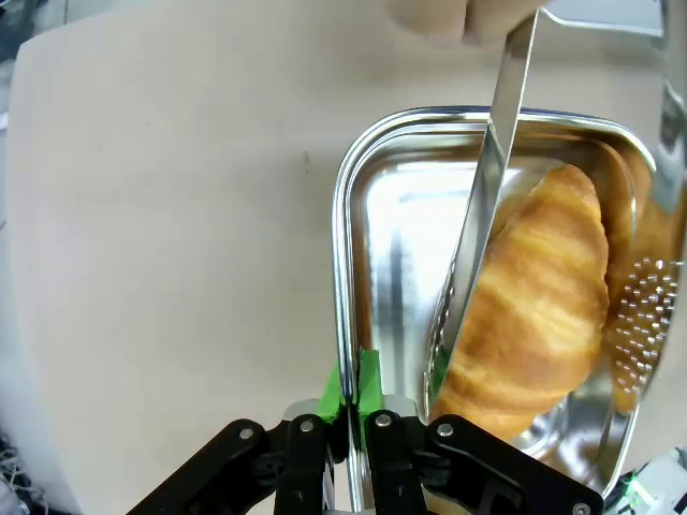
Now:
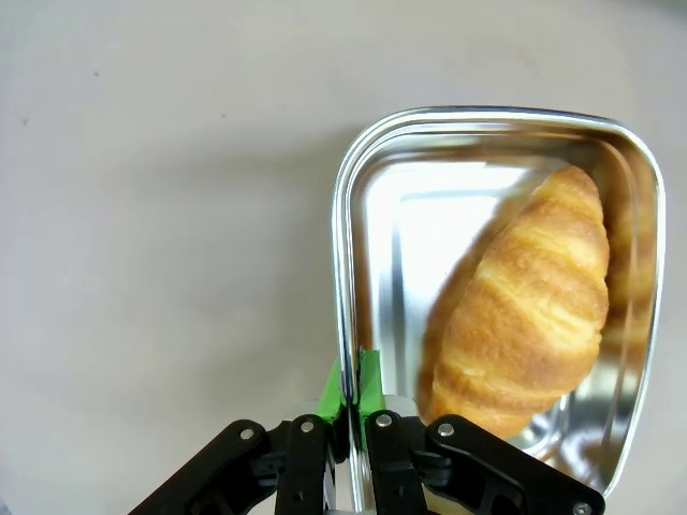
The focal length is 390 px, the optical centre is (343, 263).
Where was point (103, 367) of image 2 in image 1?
[146, 292]
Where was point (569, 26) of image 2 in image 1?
[422, 84]
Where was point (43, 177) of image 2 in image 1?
[114, 182]
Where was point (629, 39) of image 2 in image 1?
[473, 84]
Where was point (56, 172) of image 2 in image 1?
[123, 180]
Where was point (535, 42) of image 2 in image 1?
[395, 100]
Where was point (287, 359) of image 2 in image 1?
[252, 282]
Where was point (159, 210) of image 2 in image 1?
[185, 202]
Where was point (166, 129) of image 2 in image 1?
[189, 159]
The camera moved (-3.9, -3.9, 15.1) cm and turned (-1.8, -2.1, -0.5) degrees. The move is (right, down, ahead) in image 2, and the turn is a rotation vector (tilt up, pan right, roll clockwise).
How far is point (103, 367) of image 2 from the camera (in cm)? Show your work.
In image 1: (146, 292)
Lens distortion: too large to triangulate
Estimated depth ~ 16.9 cm
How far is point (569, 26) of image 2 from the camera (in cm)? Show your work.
In image 1: (422, 84)
Lens distortion: too large to triangulate
Estimated depth ~ 15.7 cm
